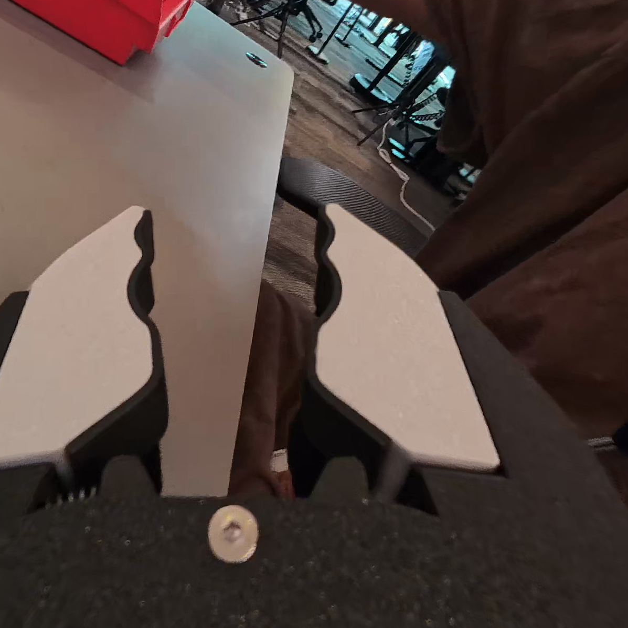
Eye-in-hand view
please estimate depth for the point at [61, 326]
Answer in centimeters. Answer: 7.6 centimeters
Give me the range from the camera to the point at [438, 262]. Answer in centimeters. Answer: 39.5 centimeters
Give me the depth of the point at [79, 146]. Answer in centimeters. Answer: 24.9 centimeters
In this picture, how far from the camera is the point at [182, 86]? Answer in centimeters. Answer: 37.9 centimeters
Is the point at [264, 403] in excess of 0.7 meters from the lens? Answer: no
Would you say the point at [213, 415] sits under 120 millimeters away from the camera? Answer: no
